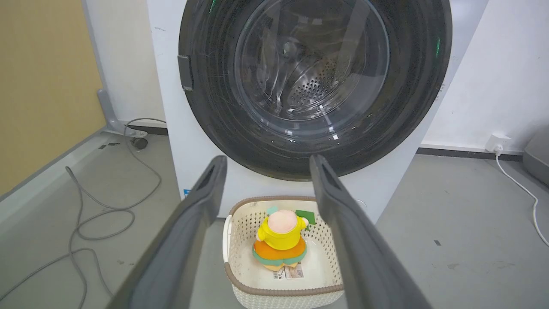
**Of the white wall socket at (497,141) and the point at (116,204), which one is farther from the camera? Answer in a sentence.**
The white wall socket at (497,141) is the farther one.

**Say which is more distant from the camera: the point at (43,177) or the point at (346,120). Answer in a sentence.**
The more distant is the point at (43,177).

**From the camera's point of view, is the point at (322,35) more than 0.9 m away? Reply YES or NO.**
NO

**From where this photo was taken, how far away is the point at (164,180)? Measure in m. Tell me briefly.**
Maybe 0.838 m.

